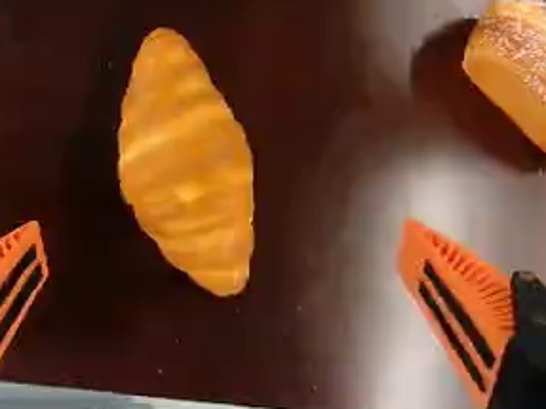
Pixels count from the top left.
Which is nearer to us in this shot, pixel (92,253) or pixel (474,61)?
1. pixel (92,253)
2. pixel (474,61)
1.
What distance separates the croissant at pixel (187,166) from the camera?
1. 5.4 cm
2. 10.7 cm
3. 21.5 cm
3.
What depth would a depth sensor at the camera report for pixel (351,354)?
1. 17.8 cm
2. 30.2 cm
2.
From this vantage point, how far off is pixel (229,381)?
1. 39.0 cm
2. 27.4 cm
2.
